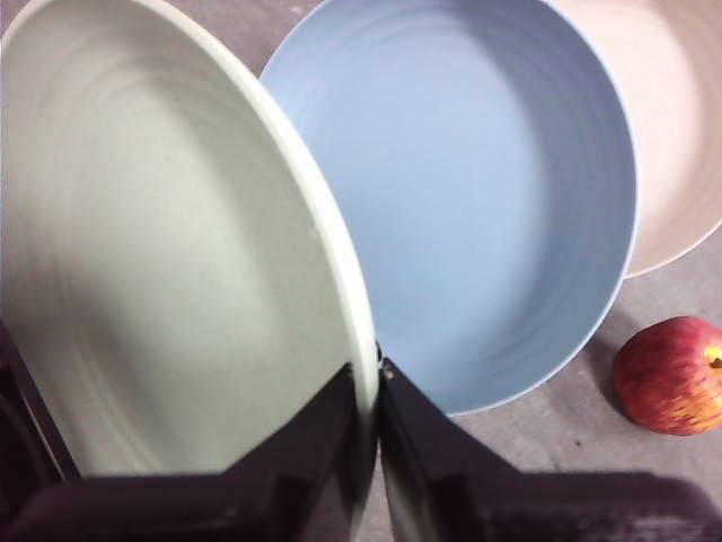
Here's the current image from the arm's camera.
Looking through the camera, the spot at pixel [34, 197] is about 0.19 m away.
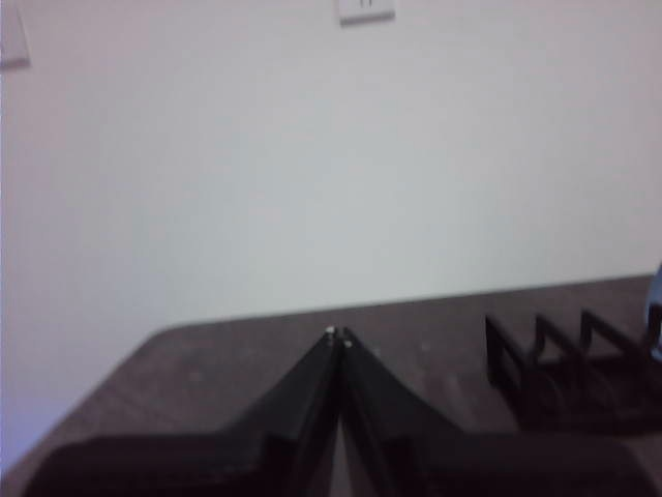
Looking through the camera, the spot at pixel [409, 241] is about 0.81 m away.
